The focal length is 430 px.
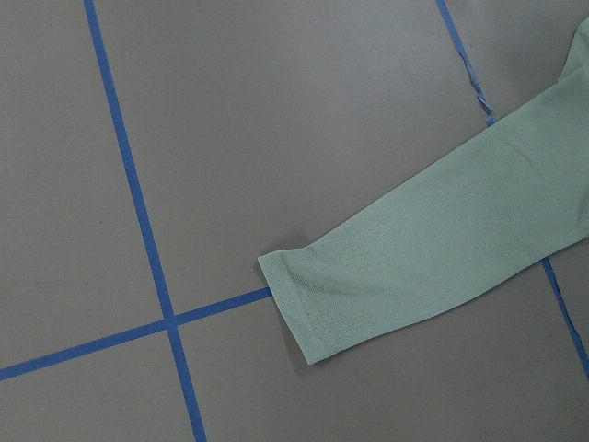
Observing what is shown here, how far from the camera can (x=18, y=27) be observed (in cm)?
44.6

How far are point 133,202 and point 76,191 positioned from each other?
0.056m

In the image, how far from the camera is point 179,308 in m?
0.412

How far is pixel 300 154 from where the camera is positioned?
0.459 meters

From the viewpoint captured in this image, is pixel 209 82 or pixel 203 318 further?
pixel 209 82

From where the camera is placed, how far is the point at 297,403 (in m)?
0.409

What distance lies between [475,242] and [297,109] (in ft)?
0.793

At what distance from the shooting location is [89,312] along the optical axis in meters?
0.401

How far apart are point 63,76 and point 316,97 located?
265mm

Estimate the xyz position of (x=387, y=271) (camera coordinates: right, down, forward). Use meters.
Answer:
(0.097, 0.050, 0.445)

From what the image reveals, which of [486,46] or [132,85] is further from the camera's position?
[486,46]

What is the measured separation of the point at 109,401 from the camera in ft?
1.274

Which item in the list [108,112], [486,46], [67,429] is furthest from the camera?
[486,46]

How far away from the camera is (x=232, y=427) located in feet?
1.303

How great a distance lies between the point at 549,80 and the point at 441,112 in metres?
0.153

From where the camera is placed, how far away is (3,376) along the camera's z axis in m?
0.381

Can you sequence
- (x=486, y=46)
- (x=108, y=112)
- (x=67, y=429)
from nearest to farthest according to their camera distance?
(x=67, y=429)
(x=108, y=112)
(x=486, y=46)

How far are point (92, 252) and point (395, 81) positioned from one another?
372 mm

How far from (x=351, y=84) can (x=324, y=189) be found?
0.128m

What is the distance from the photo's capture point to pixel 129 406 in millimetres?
389

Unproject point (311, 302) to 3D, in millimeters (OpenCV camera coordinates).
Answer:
(17, 79, 428)

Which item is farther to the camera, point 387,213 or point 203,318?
point 387,213

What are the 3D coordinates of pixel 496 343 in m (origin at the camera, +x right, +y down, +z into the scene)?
(0.210, 0.125, 0.446)
